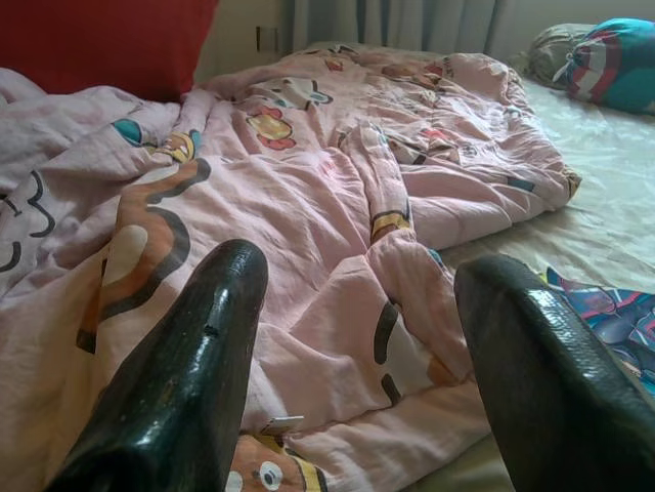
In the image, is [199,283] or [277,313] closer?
[199,283]

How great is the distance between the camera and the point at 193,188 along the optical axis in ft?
0.986

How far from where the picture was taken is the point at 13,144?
0.336 meters

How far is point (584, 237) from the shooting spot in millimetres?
485

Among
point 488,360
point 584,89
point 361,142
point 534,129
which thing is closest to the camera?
point 488,360

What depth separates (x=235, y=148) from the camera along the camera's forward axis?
1.686ft

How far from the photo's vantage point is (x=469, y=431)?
252 mm

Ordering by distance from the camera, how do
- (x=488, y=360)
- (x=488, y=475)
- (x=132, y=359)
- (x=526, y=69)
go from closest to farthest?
(x=132, y=359), (x=488, y=360), (x=488, y=475), (x=526, y=69)

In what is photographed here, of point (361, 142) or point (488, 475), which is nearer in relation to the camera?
point (488, 475)

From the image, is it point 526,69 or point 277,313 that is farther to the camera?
point 526,69

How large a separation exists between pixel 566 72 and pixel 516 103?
0.331m

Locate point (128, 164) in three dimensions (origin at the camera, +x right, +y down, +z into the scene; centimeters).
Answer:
(-18.2, -7.5, 37.1)

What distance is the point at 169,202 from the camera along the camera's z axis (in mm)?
280

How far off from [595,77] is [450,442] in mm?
1085

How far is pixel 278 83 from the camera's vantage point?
79.6 cm

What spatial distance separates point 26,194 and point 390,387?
0.309m

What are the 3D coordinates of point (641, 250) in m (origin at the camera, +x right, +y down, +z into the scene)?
(0.364, 0.004, 0.477)

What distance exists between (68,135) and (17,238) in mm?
117

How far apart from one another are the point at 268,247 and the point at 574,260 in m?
0.343

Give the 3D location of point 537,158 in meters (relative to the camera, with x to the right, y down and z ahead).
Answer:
(0.303, -0.129, 0.598)

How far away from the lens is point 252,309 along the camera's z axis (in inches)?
3.46

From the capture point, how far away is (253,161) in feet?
1.175

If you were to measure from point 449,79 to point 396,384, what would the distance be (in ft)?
3.091
